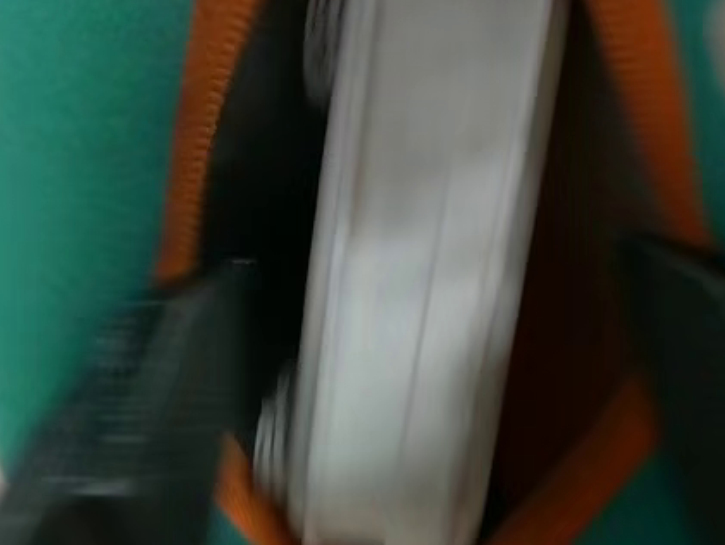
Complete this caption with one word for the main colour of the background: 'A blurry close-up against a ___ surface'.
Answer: Green
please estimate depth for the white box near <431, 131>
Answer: About 8.3cm.
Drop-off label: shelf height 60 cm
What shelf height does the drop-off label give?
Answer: 60 cm
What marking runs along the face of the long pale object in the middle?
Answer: A thin, dark line runs lengthwise along it.
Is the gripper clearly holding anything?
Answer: It's too blurry to be sure, but the dark jaws are on either side of a pale object with no clear contact.
